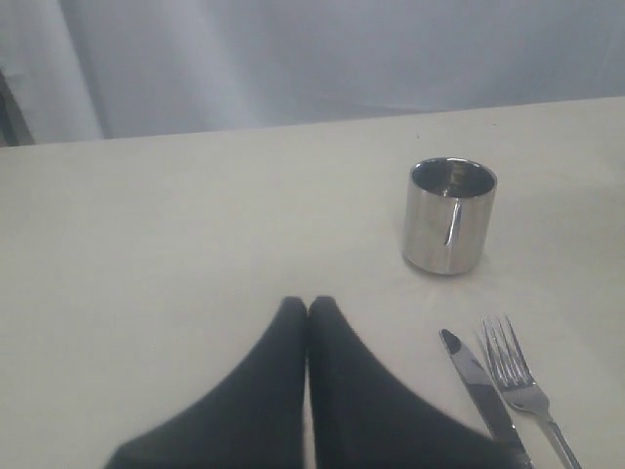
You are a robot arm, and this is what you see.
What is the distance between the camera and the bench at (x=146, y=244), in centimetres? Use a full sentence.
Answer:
The bench at (x=146, y=244) sits 46 cm from the camera.
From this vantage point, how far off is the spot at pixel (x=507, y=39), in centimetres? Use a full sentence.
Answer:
The spot at pixel (x=507, y=39) sits 78 cm from the camera.
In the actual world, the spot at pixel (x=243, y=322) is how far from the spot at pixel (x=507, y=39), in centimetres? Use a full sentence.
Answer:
The distance separating the spot at pixel (x=243, y=322) and the spot at pixel (x=507, y=39) is roughly 65 cm.
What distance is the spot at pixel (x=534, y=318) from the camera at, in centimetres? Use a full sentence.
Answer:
The distance from the camera to the spot at pixel (x=534, y=318) is 36 cm.
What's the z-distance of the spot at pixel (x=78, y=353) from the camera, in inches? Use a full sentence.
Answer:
The spot at pixel (x=78, y=353) has a depth from the camera of 14 in.
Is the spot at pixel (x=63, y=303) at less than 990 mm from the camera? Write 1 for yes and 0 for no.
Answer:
1
